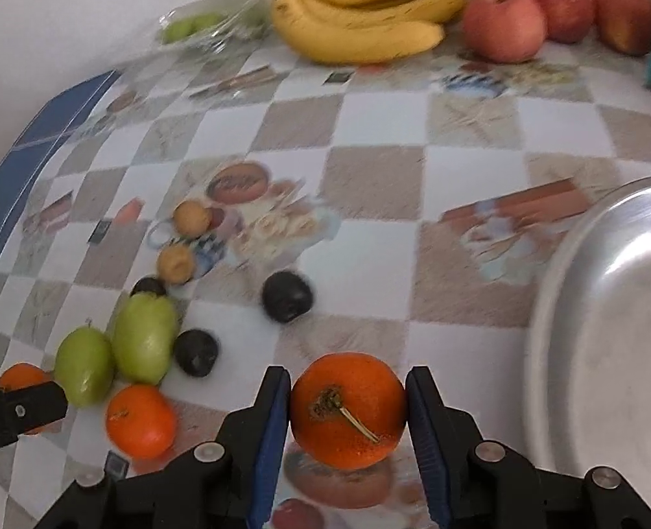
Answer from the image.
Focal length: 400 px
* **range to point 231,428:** 0.08 meters
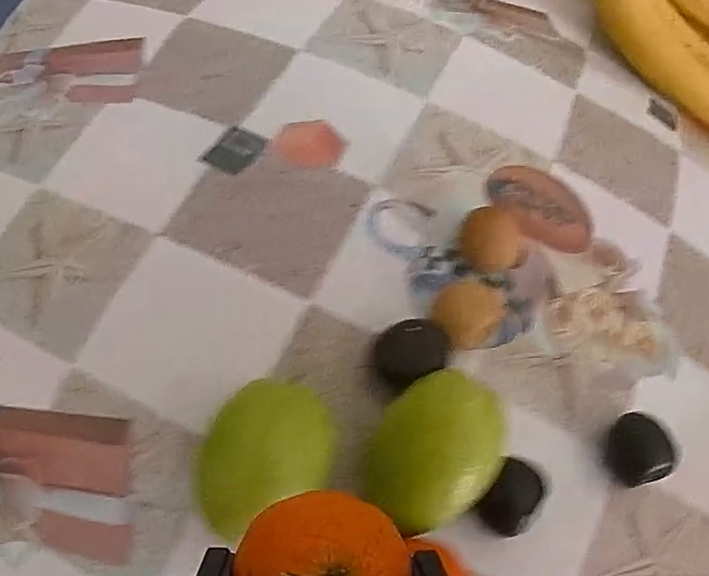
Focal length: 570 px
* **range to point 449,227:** 0.23 meters
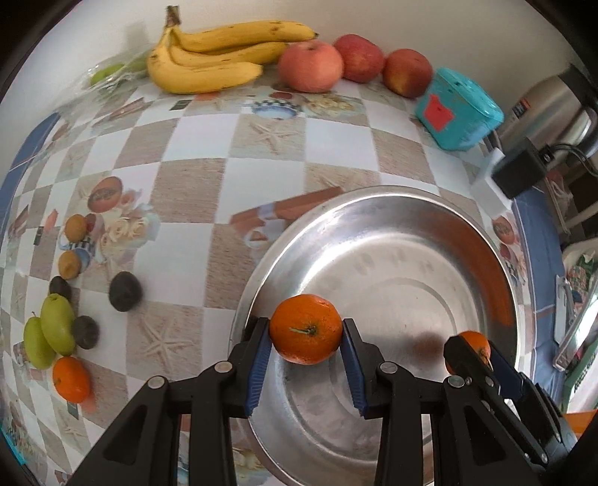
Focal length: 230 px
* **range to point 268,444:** 0.11 meters
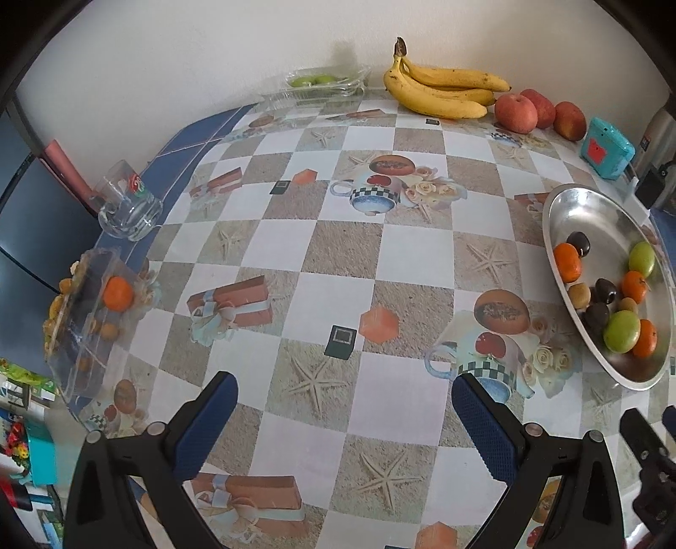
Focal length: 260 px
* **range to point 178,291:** 0.25 meters
